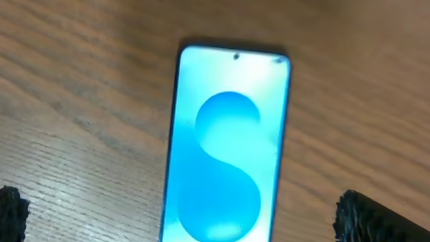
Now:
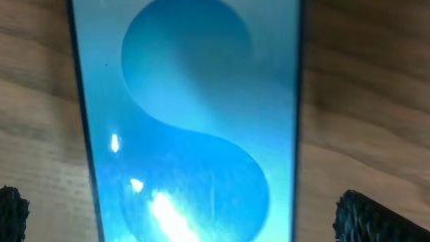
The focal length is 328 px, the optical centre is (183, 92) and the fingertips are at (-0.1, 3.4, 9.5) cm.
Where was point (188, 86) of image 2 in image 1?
[227, 138]
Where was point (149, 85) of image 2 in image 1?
[208, 135]
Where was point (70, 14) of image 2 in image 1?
[174, 94]
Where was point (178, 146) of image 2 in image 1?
[216, 171]
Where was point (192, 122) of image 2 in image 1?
[226, 158]
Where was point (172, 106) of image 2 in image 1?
[218, 148]
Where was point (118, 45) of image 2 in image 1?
[196, 112]
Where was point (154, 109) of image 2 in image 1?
[208, 149]
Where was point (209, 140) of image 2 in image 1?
[233, 169]
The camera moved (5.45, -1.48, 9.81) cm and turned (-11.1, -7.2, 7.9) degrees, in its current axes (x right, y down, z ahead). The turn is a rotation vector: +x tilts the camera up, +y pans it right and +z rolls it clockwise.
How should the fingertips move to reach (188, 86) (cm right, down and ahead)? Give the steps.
Same point in image 1: (227, 138)
Lens distortion: small
With the camera's turn undone = (227, 138) rotated by (11.1, 7.2, -7.9) degrees = (271, 65)
Disparity in x = 271 − 188 = 83 px
Pixels from centre = 271 − 183 = 88 px
Depth = (focal length × move right − pixels from centre × move ahead) ÷ disparity = (328 × 5.45 − 88 × 9.81) ÷ 83 = (1787.6 − 863.28) ÷ 83 = 924.32 ÷ 83 = 11.1 cm
Right of the camera = (x − centre x) × depth ÷ focal length = (188 − 183) × 11.1 ÷ 328 = 0.2 cm
Down from the camera = (y − centre y) × depth ÷ focal length = (86 − 92) × 11.1 ÷ 328 = -0.2 cm
From the fingertips = (right, down, depth) − fingertips = (0.2, -0.2, 11.1) − (-0.1, 3.4, 9.5) = (0.3, -3.6, 1.6) cm
Would closing now pinch that exact spot? no
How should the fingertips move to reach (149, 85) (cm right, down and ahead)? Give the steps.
Same point in image 1: (208, 135)
Lens distortion: small
With the camera's turn undone = (208, 135) rotated by (11.1, 7.2, -7.9) degrees = (251, 65)
Disparity in x = 251 − 149 = 102 px
Pixels from centre = 251 − 183 = 68 px
Depth = (focal length × move right − pixels from centre × move ahead) ÷ disparity = (328 × 5.45 − 68 × 9.81) ÷ 102 = (1787.6 − 667.08) ÷ 102 = 1120.52 ÷ 102 = 11.0 cm
Right of the camera = (x − centre x) × depth ÷ focal length = (149 − 183) × 11.0 ÷ 328 = -1.1 cm
Down from the camera = (y − centre y) × depth ÷ focal length = (85 − 92) × 11.0 ÷ 328 = -0.2 cm
From the fingertips = (right, down, depth) − fingertips = (-1.1, -0.2, 11.0) − (-0.1, 3.4, 9.5) = (-1.0, -3.6, 1.5) cm
Would closing now pinch that exact spot? no
